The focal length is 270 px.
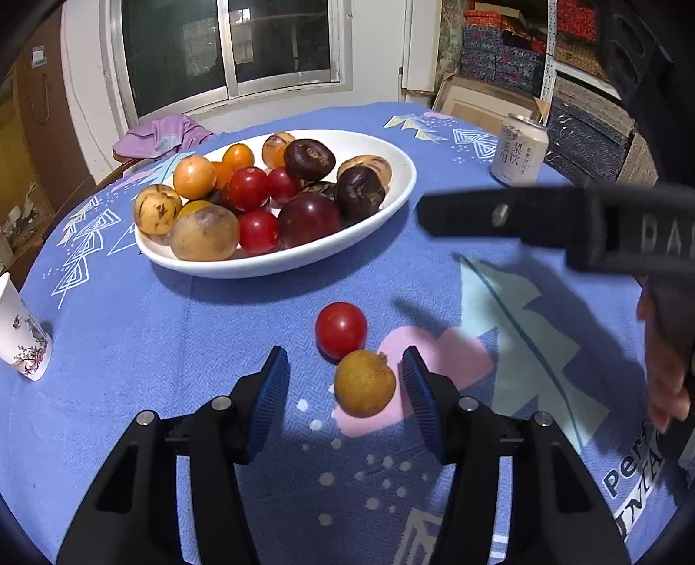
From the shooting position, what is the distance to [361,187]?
165 mm

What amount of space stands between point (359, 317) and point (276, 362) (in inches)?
1.77

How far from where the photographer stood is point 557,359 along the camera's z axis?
4.90 inches

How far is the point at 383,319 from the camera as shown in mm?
152

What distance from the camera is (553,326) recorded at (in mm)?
141

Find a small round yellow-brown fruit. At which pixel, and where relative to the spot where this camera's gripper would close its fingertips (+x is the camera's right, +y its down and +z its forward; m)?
(364, 383), offset (0.009, 0.005, -0.027)

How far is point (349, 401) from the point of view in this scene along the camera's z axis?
106 mm

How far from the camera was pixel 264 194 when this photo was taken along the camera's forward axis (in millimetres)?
176

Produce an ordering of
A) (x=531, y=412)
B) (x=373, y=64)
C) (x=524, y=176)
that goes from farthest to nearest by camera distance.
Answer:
1. (x=373, y=64)
2. (x=524, y=176)
3. (x=531, y=412)

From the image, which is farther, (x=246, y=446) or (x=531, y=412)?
(x=531, y=412)

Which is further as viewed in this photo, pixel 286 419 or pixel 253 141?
pixel 253 141

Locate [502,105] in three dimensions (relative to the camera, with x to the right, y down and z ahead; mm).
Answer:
(721, -820, 842)

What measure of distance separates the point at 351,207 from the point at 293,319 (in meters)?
0.08

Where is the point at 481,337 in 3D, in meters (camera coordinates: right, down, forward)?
(0.082, 0.030, 0.141)

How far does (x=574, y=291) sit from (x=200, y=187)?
31.8 cm

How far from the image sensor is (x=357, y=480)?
95 millimetres

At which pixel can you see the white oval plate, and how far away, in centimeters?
(404,191), 17.1 centimeters

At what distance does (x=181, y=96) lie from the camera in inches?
34.78

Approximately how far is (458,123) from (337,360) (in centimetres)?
51.7
